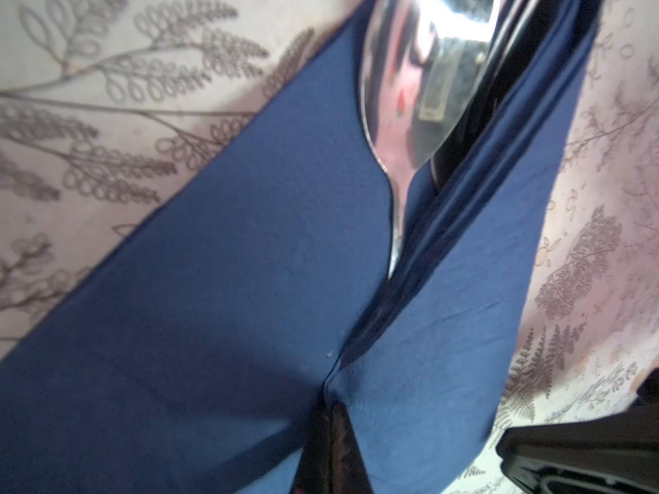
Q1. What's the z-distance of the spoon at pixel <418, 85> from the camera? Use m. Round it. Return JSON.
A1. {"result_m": 0.07}

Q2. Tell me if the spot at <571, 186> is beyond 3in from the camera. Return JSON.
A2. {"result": true}

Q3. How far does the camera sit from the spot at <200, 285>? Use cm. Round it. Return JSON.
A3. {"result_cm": 6}

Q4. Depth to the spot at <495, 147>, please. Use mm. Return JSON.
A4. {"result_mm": 82}

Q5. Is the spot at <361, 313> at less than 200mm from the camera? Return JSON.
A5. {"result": true}

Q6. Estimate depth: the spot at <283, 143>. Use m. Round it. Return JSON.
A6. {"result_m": 0.06}

